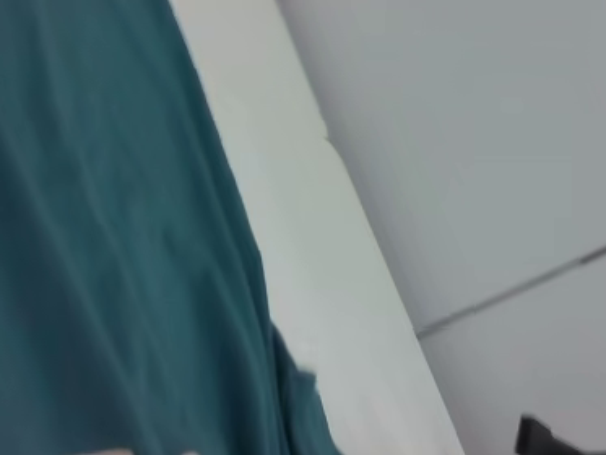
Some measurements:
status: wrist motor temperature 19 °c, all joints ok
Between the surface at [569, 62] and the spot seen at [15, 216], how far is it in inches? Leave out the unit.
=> 25.8
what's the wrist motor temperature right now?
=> 19 °c
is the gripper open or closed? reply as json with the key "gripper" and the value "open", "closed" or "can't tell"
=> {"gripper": "can't tell"}
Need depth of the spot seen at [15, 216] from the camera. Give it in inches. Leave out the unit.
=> 14.5
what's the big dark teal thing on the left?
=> it's a piece of soft, draped fabric.
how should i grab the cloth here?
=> gently pinch a loose fold
